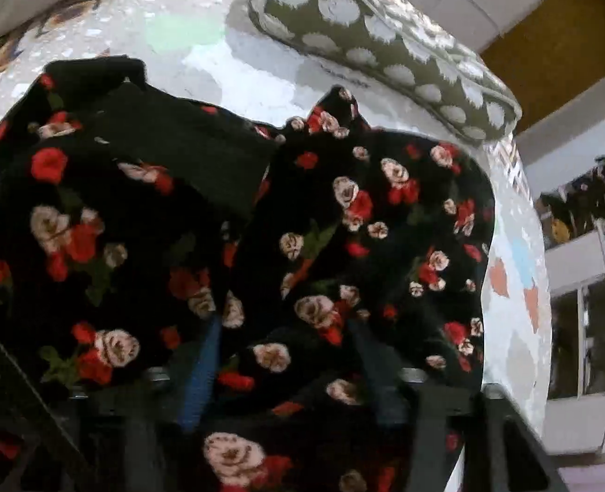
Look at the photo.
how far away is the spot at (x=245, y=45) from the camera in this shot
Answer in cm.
Approximately 24 centimetres.
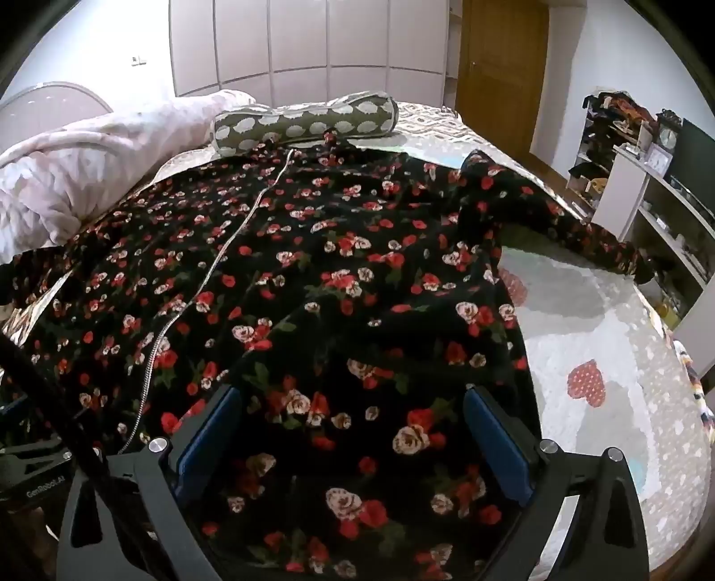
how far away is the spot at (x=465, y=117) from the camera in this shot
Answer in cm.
Approximately 208 centimetres.
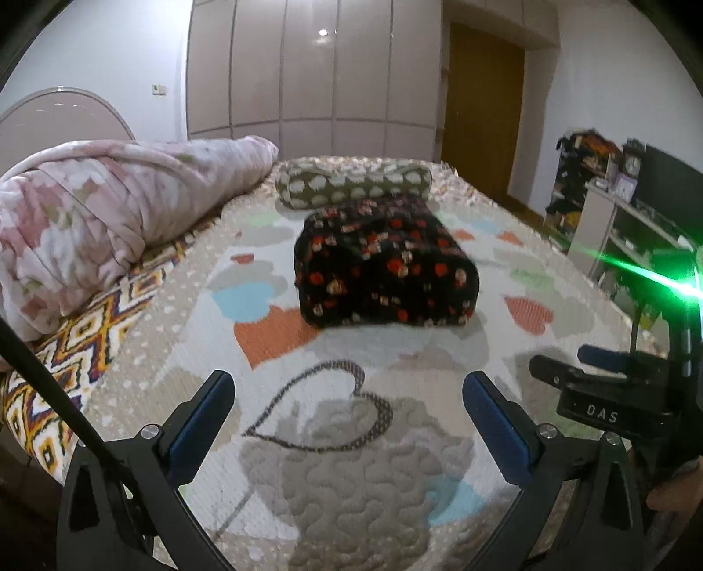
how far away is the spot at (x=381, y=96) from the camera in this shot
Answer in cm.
Approximately 174 centimetres.
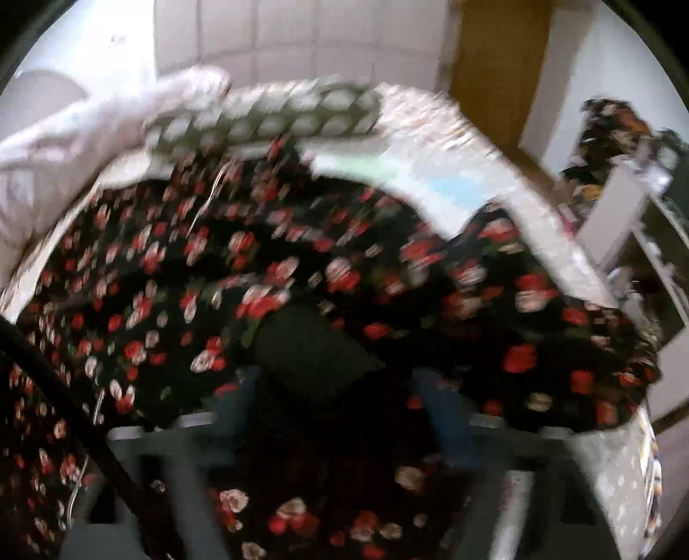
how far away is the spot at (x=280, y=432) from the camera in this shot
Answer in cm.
Approximately 13 centimetres.
